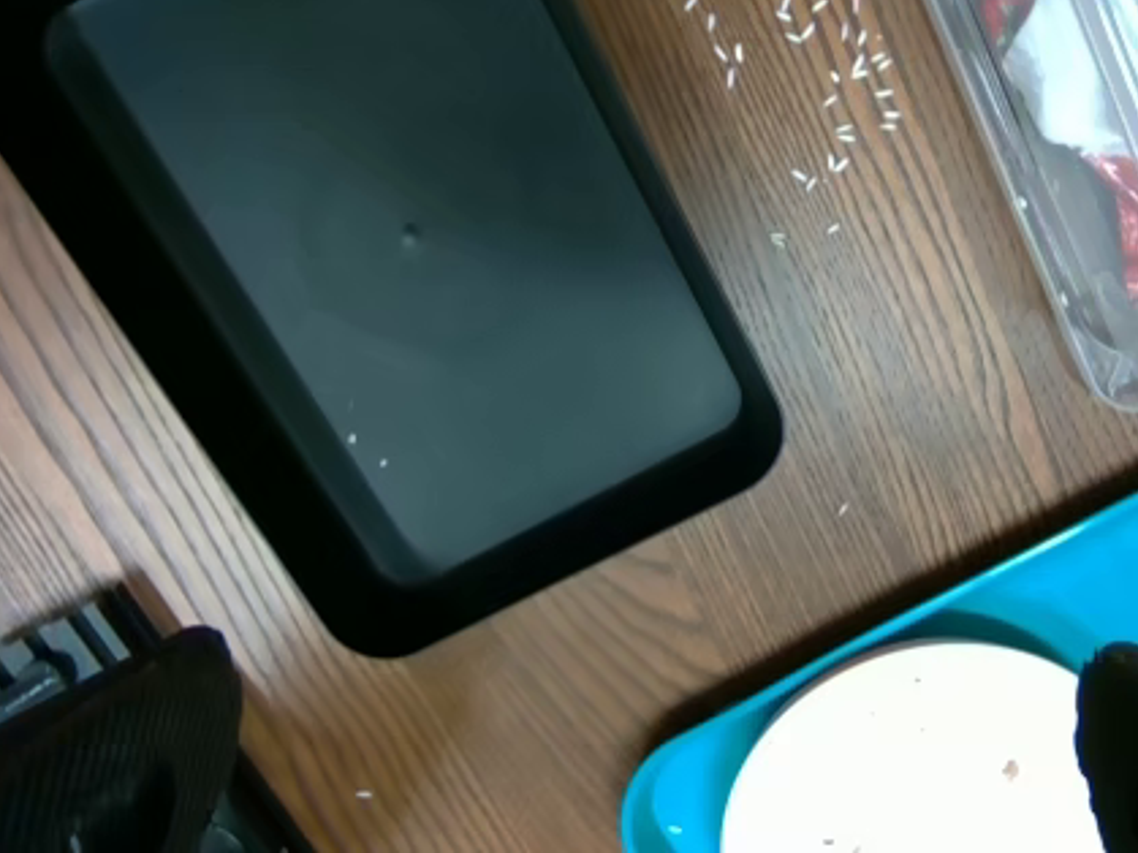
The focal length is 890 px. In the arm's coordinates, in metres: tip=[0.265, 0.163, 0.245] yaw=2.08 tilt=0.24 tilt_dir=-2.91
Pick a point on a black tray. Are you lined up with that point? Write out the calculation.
Black tray: pixel (601, 468)
Spot straight below the gripper: (618, 311)
Error right in the image: about -0.006 m
Error up in the image: about -0.064 m
Image right, in the arm's axes = (cos(yaw), sin(yaw)) = (cos(2.08), sin(2.08)) = (-0.487, 0.873)
Image up, in the arm's axes = (-sin(yaw), cos(yaw)) = (-0.873, -0.487)
Move = error right * image right + error up * image up = -0.006 * (-0.487, 0.873) + (-0.064) * (-0.873, -0.487) = (0.059, 0.026) m
Goal = tip + move = (0.265, 0.163) + (0.059, 0.026) = (0.324, 0.189) m
Distance to move = sqrt(0.059^2 + 0.026^2) = 0.064 m
Lined up (within 0.02 m)? 0.064 >= 0.02, so no
